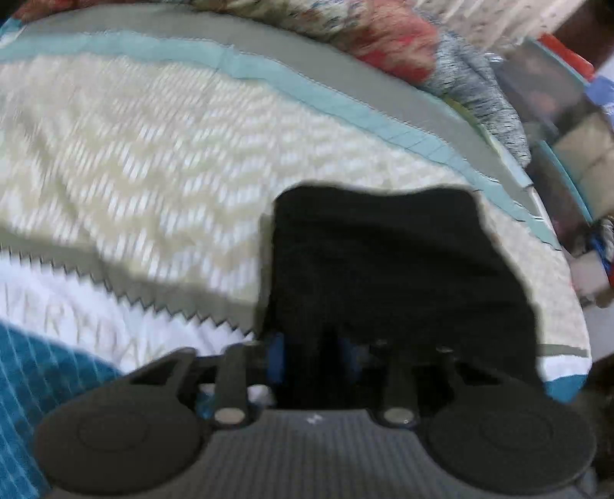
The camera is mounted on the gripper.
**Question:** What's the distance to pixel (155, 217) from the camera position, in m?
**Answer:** 0.154 metres

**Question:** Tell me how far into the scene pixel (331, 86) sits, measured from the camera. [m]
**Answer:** 0.369 metres

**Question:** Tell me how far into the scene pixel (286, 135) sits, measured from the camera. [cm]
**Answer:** 26.0 centimetres

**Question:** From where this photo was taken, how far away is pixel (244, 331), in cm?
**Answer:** 15.3 centimetres

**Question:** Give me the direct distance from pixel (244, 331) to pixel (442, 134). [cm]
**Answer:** 51.9 centimetres

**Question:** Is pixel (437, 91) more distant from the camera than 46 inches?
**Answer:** no

